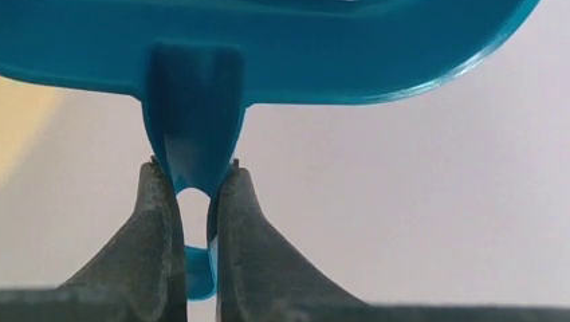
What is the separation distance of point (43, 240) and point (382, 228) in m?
0.203

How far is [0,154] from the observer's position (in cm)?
26.7

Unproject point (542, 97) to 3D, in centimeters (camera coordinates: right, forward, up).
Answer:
(13.0, 31.1, 3.3)

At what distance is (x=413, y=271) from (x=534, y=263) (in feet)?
0.198

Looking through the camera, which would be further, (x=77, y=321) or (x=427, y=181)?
(x=427, y=181)

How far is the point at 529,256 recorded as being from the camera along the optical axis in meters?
0.325

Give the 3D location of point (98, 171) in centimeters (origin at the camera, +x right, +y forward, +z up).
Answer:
(-11.2, 34.0, -0.6)

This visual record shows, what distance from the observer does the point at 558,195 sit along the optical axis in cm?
31.8

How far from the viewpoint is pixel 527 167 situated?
318mm

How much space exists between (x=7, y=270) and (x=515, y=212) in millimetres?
299

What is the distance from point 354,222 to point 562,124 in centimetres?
11.7

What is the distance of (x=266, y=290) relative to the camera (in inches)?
3.07

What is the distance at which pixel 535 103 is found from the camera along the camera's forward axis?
312 mm

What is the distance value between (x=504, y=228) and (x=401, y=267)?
57 mm

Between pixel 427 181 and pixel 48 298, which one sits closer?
pixel 48 298

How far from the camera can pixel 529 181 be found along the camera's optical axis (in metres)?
0.319

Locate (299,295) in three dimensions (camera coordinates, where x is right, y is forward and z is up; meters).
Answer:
(0.002, 0.077, -0.017)

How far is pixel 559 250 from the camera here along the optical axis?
0.322 meters

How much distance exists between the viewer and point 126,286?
0.077 meters
